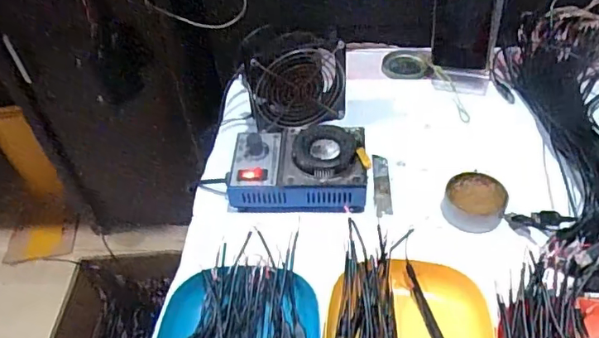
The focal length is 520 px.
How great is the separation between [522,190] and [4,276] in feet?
3.999

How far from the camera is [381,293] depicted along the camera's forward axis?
0.466m

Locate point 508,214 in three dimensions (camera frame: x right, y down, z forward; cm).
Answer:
(21.8, 4.8, 53.9)

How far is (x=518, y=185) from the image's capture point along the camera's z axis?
58.0 cm

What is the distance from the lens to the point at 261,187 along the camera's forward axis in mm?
551

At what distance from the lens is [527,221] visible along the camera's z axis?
0.534 m

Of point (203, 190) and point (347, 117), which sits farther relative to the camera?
point (347, 117)

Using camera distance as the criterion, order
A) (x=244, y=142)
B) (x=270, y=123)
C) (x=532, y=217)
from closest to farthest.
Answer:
(x=532, y=217), (x=244, y=142), (x=270, y=123)

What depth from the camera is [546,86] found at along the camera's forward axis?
68.3 centimetres

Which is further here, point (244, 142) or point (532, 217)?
point (244, 142)

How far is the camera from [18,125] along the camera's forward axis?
120.6 centimetres

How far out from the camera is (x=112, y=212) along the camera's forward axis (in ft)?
4.042

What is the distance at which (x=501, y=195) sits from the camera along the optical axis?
0.540 metres

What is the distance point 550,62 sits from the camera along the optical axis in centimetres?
70.0

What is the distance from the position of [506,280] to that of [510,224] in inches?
4.17

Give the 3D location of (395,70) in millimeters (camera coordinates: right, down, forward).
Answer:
(137, -140, 734)

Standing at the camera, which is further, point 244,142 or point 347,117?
point 347,117

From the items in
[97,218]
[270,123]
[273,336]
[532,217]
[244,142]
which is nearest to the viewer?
[273,336]

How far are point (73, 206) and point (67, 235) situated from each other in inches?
2.89

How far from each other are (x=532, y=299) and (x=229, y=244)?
0.273 m

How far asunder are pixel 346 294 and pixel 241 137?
8.76 inches

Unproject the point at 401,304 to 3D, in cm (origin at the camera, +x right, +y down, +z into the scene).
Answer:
(9.5, 12.5, 47.8)

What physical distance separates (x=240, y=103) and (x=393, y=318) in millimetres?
370
